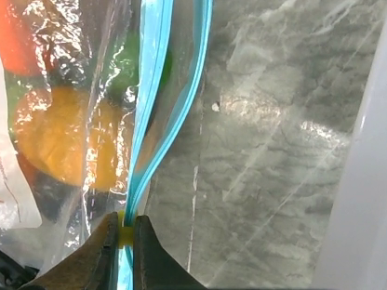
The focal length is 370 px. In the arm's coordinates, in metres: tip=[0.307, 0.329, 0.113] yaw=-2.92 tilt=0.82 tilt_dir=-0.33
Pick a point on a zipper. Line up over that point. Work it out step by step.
Zipper: at (150, 75)
Where the gripper would land: (245, 152)
Offset right in the picture ~ 0.007 m, after correcting for the viewing angle (in raw pixels, the point is left of the landing spot)
Offset up in the picture ~ 0.060 m
Picture right, in the arm's axes = (cos(yaw), sin(yaw)) = (cos(-2.92), sin(-2.92)) = (-0.976, -0.220)
Picture up, in the arm's axes = (-sin(yaw), cos(yaw)) = (0.220, -0.976)
Move = offset right * picture right + offset up * picture up = 0.007 * (-0.976, -0.220) + 0.060 * (0.220, -0.976) = (0.006, -0.060) m
New position = tip + move = (0.307, 0.329) + (0.006, -0.060) = (0.313, 0.269) m
Distance to move = sqrt(0.006**2 + (-0.060)**2) = 0.060 m
Lined up before moving (within 0.02 m)? 0.060 >= 0.02, so no
